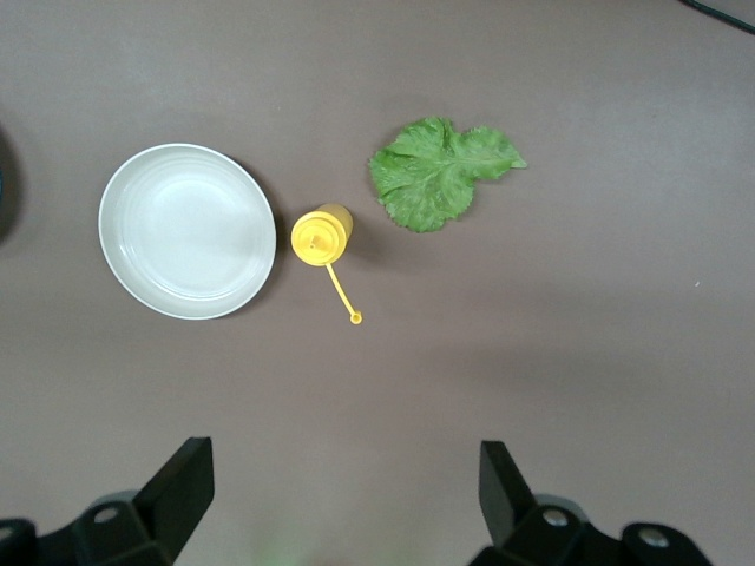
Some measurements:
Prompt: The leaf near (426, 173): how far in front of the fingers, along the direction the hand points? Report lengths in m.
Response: Roughly 0.362 metres.

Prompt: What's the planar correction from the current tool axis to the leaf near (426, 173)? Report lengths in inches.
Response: Right: 2.6 inches and up: 5.6 inches.

